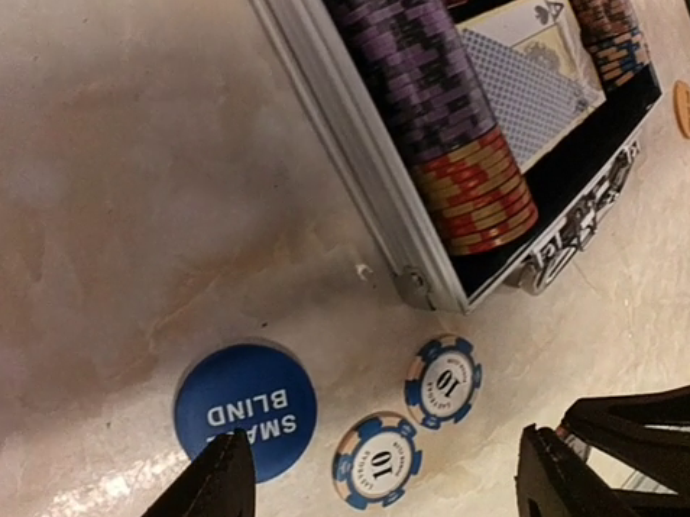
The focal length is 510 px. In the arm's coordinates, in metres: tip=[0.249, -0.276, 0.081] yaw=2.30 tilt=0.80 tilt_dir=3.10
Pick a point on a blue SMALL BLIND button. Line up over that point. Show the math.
Blue SMALL BLIND button: pixel (243, 412)
Where the gripper would land: (250, 381)
Gap right in the image: about -0.003 m
Gap up in the image: about -0.011 m
Image right, in the arm's axes = (cos(yaw), sin(yaw)) = (cos(2.30), sin(2.30)) = (-0.666, 0.746)
Image up, in the arm's axes = (-sin(yaw), cos(yaw)) = (-0.746, -0.666)
Move = gap right * image right + gap up * image up = -0.003 * (-0.666, 0.746) + (-0.011) * (-0.746, -0.666) = (0.010, 0.005) m
New position = tip + move = (0.249, -0.276) + (0.010, 0.005) = (0.259, -0.271) m
Distance to move = sqrt(0.010^2 + 0.005^2) = 0.011 m
Lined up before the move (within 0.02 m)? 0.011 < 0.02, so yes
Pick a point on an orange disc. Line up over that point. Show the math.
Orange disc: pixel (686, 109)
Where the gripper would land: (250, 381)
Gap right in the image: about 0.359 m
Gap up in the image: about 0.146 m
Image right, in the arm's axes = (cos(yaw), sin(yaw)) = (cos(2.30), sin(2.30)) = (-0.666, 0.746)
Image up, in the arm's axes = (-sin(yaw), cos(yaw)) = (-0.746, -0.666)
Move = gap right * image right + gap up * image up = 0.359 * (-0.666, 0.746) + 0.146 * (-0.746, -0.666) = (-0.348, 0.171) m
New position = tip + move = (0.249, -0.276) + (-0.348, 0.171) = (-0.099, -0.105) m
Distance to move = sqrt((-0.348)^2 + 0.171^2) = 0.388 m
Lined up before the move (within 0.02 m)? 0.388 >= 0.02, so no
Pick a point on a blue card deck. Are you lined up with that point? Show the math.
Blue card deck: pixel (528, 94)
Where the gripper would land: (250, 381)
Gap right in the image: about 0.110 m
Gap up in the image: about 0.103 m
Image right, in the arm's axes = (cos(yaw), sin(yaw)) = (cos(2.30), sin(2.30)) = (-0.666, 0.746)
Image up, in the arm's axes = (-sin(yaw), cos(yaw)) = (-0.746, -0.666)
Move = gap right * image right + gap up * image up = 0.110 * (-0.666, 0.746) + 0.103 * (-0.746, -0.666) = (-0.150, 0.013) m
New position = tip + move = (0.249, -0.276) + (-0.150, 0.013) = (0.099, -0.263) m
Distance to move = sqrt((-0.150)^2 + 0.013^2) = 0.151 m
Lined up (within 0.02 m)? 0.151 >= 0.02, so no
